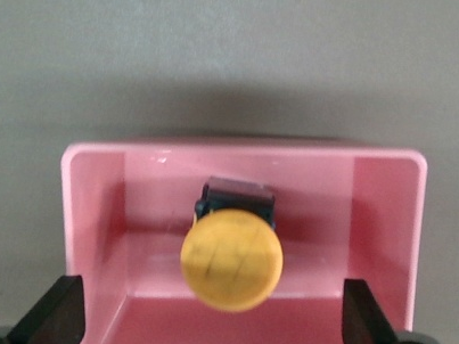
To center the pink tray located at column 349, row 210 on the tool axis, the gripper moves 70 millimetres right and 4 millimetres up.
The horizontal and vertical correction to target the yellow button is 6 millimetres right and 12 millimetres up.
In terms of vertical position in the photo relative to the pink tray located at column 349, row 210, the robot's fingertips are further down.
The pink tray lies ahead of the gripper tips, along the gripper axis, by 87 millimetres.
